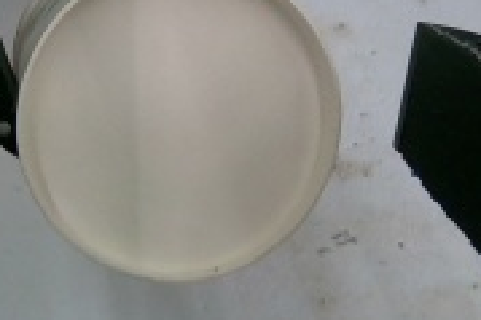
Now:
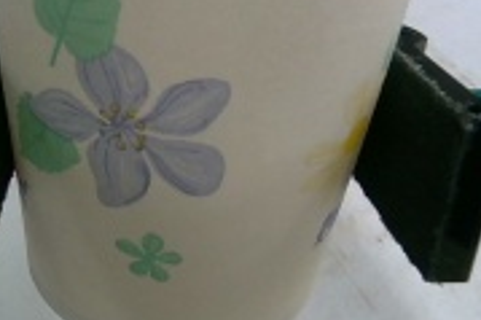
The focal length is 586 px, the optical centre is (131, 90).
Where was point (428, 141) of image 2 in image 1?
on the gripper
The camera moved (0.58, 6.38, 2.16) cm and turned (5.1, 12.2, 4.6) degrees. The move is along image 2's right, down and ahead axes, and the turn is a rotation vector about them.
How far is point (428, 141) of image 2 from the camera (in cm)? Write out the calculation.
Match in image 1: it moves with the camera, so can't triangulate
Depth by eye ≈ 7.8 cm
